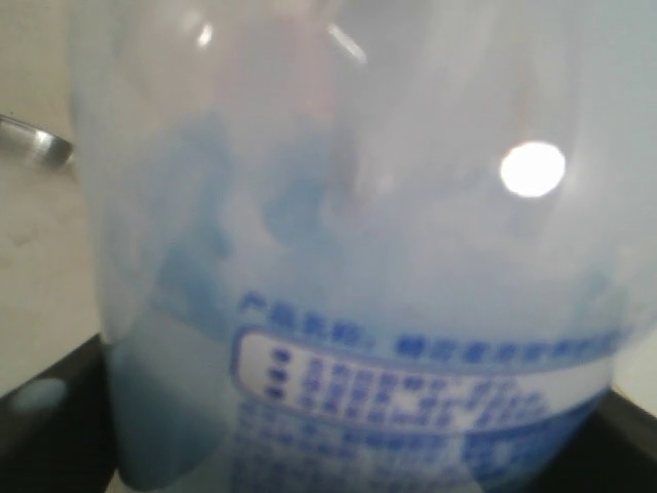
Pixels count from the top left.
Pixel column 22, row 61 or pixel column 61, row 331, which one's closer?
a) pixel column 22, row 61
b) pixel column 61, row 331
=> b
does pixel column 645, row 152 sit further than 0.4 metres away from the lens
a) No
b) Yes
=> a
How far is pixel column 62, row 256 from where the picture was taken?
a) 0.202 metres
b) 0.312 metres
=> a
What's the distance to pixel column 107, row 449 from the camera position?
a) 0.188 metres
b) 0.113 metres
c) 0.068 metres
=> c
